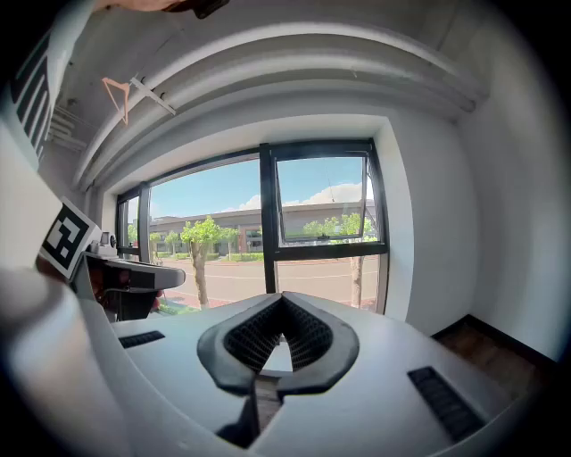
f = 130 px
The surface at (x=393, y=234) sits 0.810 m from the camera.
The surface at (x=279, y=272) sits 1.070 m from the camera.
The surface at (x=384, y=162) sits 0.800 m from the camera.
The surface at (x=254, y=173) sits 1.118 m from the camera.
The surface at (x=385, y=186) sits 0.846 m from the camera.
